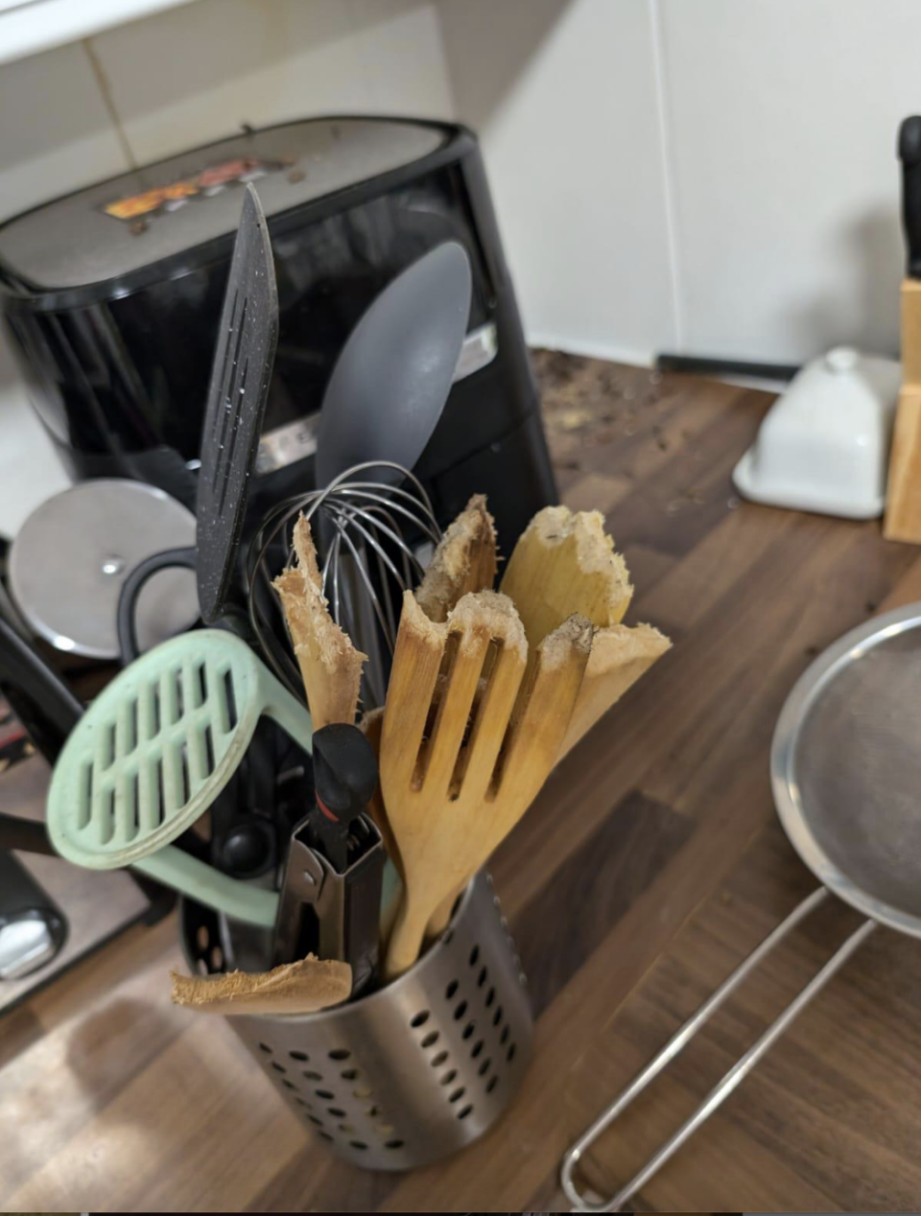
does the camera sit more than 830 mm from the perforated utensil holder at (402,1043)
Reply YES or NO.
NO
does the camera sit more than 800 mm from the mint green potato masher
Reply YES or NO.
NO
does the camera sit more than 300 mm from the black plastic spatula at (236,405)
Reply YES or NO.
YES
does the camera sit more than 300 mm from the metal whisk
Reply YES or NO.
YES
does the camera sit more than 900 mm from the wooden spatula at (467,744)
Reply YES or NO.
NO
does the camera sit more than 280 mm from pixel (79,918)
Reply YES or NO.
YES
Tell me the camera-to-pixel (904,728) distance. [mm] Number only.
542
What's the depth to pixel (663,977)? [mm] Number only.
552
